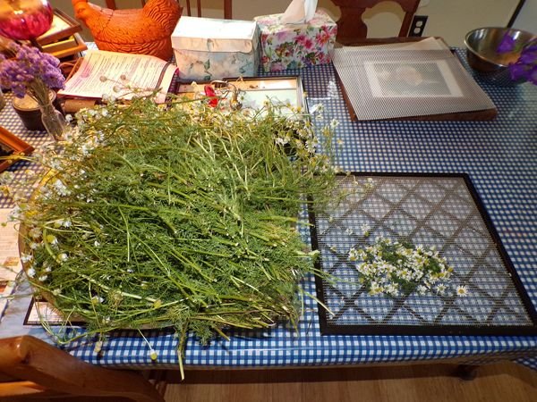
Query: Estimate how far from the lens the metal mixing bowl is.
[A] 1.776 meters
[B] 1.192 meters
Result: B
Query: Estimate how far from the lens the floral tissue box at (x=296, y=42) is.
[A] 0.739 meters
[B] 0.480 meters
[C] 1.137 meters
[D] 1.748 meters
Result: C
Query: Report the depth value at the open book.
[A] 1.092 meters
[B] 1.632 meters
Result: A
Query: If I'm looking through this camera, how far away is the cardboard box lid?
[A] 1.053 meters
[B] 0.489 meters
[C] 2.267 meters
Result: A
